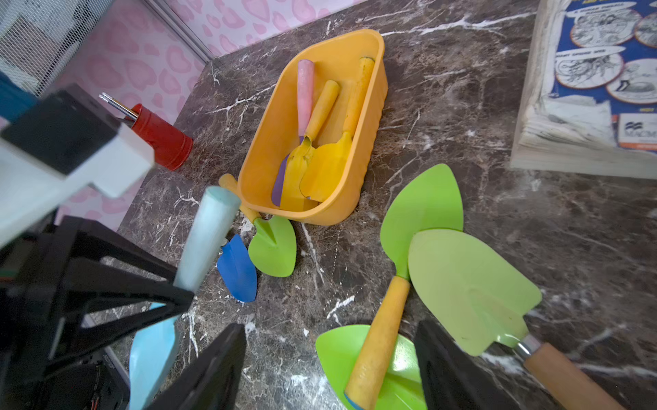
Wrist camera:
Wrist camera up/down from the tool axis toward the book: up
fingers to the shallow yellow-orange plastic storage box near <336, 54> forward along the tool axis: 326 millimeters
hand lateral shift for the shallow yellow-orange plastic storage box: right 13 millimeters
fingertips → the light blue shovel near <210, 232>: 112 millimeters
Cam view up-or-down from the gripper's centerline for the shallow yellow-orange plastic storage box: up
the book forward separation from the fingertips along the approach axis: 120 millimeters
